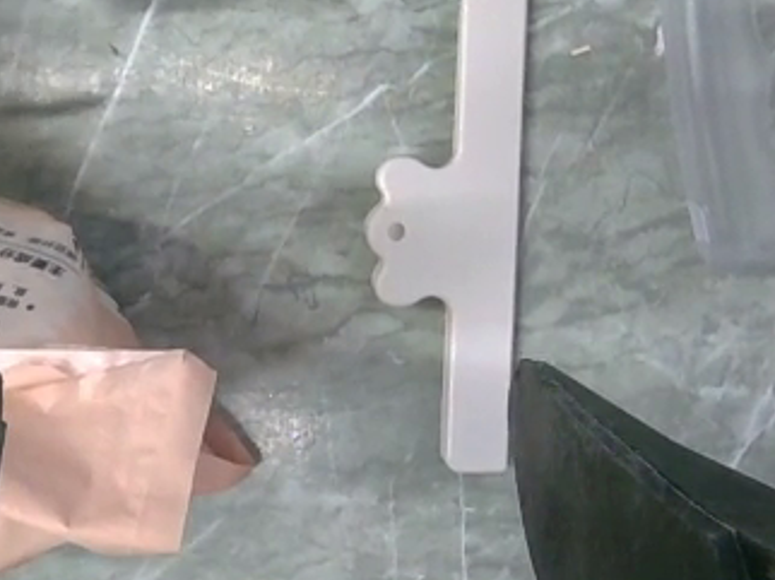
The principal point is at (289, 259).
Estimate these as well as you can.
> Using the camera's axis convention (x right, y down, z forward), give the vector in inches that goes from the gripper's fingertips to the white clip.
(2.1, -1.1, 5.7)
